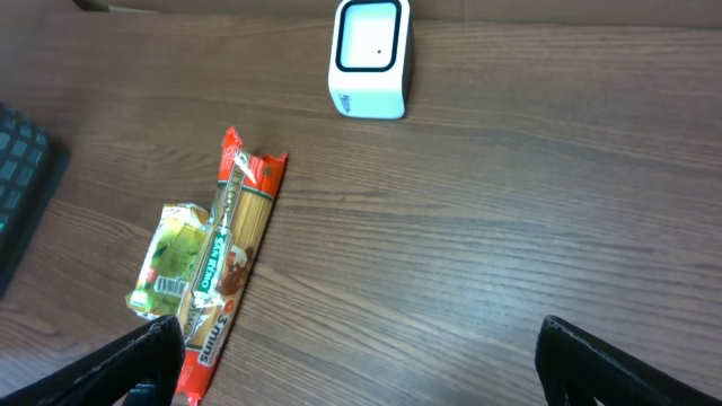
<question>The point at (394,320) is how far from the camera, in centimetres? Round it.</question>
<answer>Roughly 37 cm from the viewpoint.</answer>
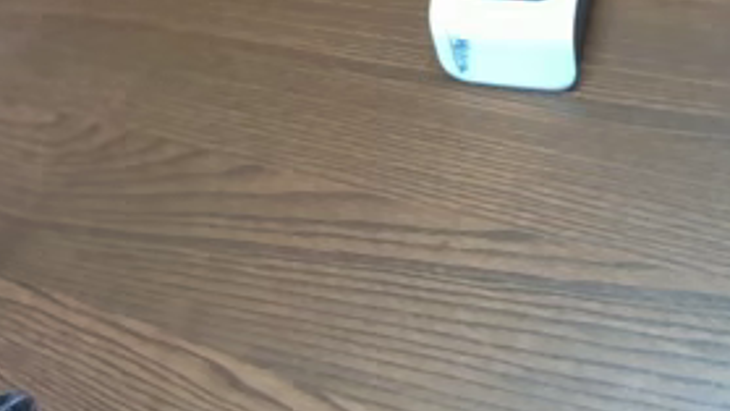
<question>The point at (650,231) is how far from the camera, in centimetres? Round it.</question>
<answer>Roughly 46 cm from the viewpoint.</answer>
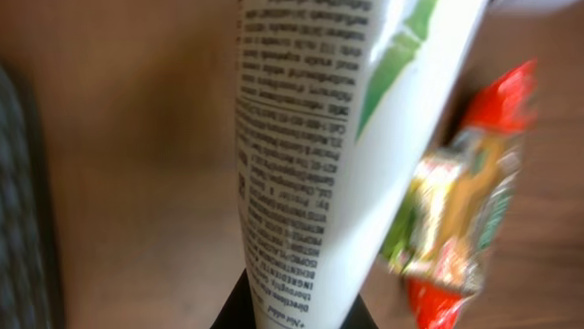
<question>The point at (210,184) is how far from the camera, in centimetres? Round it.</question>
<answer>Roughly 35 cm from the viewpoint.</answer>
